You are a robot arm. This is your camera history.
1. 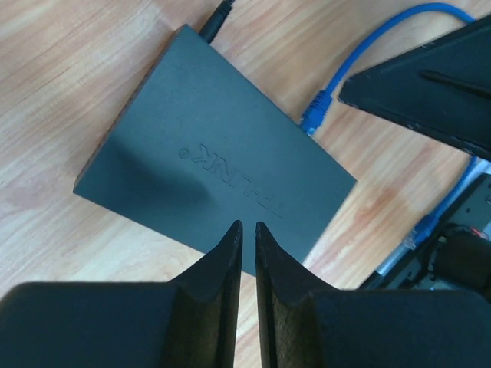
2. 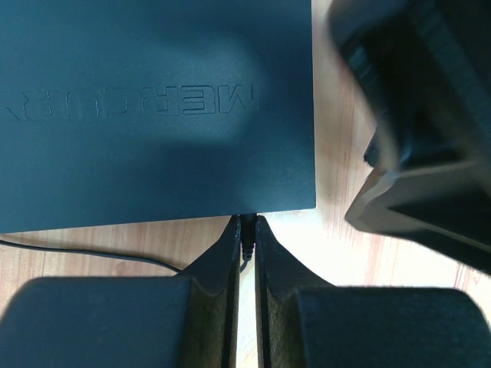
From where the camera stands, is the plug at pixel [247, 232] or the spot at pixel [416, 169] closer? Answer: the spot at pixel [416, 169]
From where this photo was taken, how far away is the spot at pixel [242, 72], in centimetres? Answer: approximately 11.8 centimetres
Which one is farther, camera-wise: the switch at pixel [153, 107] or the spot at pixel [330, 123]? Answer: the spot at pixel [330, 123]
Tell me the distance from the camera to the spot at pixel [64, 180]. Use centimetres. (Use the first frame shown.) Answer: approximately 16.2 centimetres
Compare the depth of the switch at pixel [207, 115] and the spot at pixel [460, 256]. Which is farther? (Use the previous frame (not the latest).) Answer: the spot at pixel [460, 256]
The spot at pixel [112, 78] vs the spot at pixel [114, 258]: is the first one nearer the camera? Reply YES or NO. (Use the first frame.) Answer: YES
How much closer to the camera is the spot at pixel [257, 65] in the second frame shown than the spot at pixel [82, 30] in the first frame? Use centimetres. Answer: 2.7 centimetres
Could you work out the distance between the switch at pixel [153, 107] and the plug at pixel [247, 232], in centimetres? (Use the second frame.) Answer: approximately 6.6 centimetres
